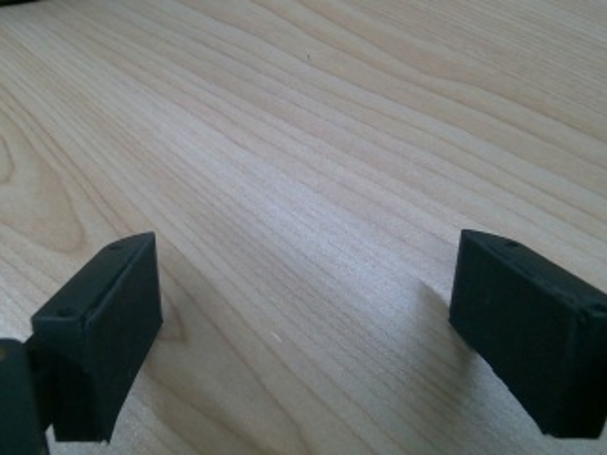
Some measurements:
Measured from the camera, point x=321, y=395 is 10 cm away.
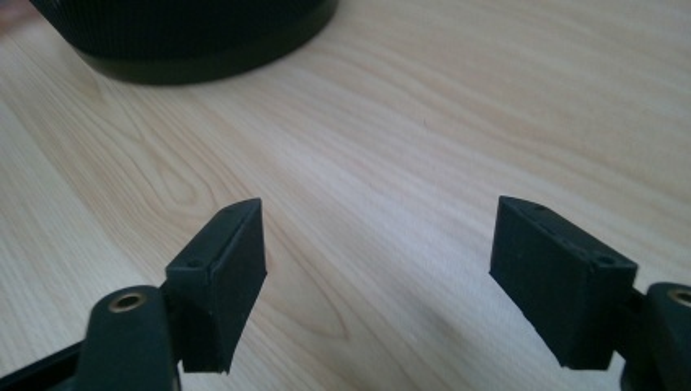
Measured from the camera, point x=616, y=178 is 15 cm away.
